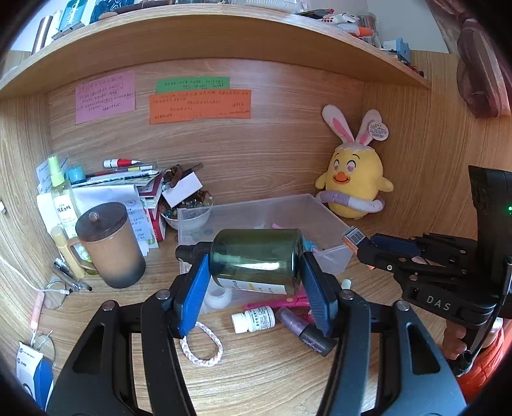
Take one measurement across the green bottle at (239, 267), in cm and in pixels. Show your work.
True span ~ 3.8 cm
Edge pixels: (239, 229), (239, 289)
Apparent span = 289 - 229 = 60 px
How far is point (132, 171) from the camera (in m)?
0.28
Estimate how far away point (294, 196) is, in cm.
38.4
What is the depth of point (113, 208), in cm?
23.5
